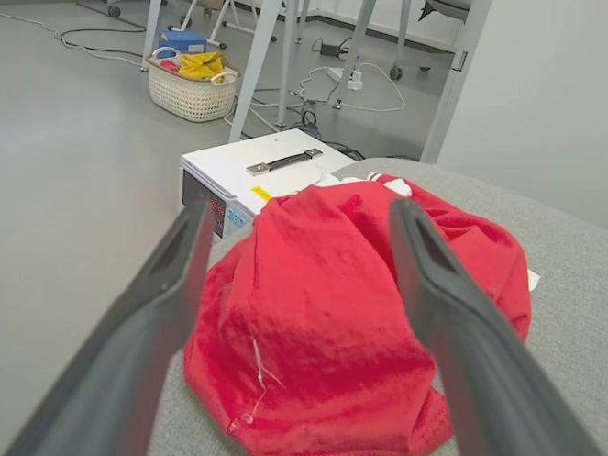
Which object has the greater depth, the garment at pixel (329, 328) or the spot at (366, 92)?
spot at (366, 92)
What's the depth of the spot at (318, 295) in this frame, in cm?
26
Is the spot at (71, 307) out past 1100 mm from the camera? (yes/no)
no
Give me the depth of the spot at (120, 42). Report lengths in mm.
2032
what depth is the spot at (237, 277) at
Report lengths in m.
0.26
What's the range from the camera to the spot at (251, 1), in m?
2.69
